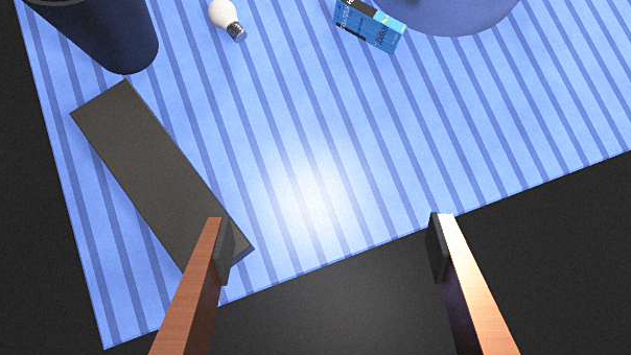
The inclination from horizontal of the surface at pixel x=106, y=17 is 84 degrees.
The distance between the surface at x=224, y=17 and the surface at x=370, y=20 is 13 cm.
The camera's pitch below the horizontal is 76 degrees.
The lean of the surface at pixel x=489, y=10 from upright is 0 degrees.
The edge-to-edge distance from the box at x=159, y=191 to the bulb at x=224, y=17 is 9 cm.
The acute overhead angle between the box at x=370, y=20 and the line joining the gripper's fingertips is 30 degrees.
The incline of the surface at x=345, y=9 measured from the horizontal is 89 degrees.
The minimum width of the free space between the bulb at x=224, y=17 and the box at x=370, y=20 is 8 cm.
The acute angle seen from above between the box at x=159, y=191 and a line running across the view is 52 degrees.
